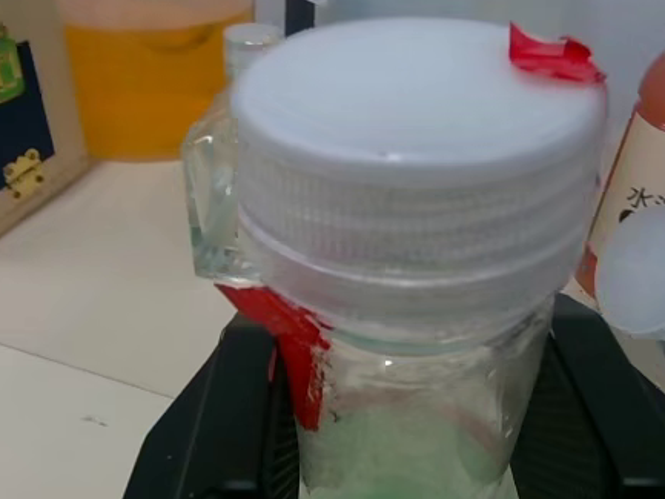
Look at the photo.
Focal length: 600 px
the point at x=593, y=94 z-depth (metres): 0.06
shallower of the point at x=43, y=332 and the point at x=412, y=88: point at x=412, y=88
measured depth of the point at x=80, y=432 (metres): 0.25
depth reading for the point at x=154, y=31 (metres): 0.39
